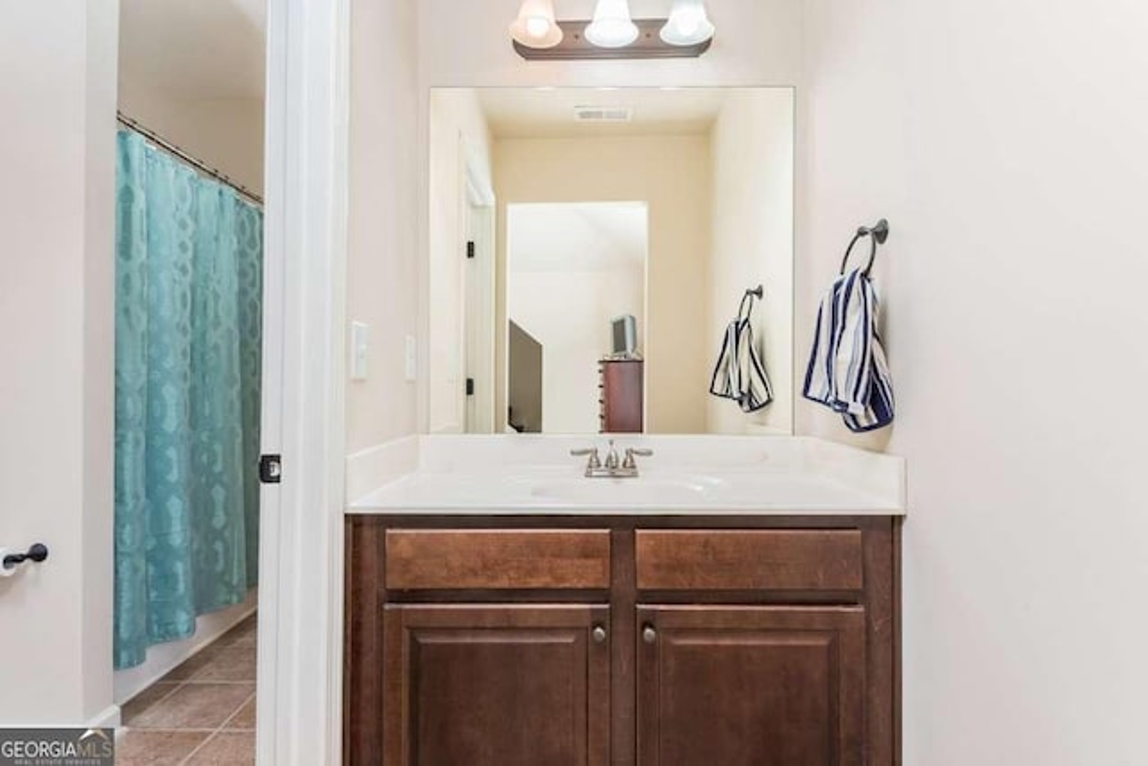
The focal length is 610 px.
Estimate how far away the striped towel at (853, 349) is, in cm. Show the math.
Opposite edges: (841, 273), (868, 432)
Actual size ≈ 34.6 cm
Size in pixels = √((868 − 841)² + (432 − 273)²) = 161 px
Distance = focal length × actual size / size in pixels = 610 × 34.6 / 161 = 131.1 cm
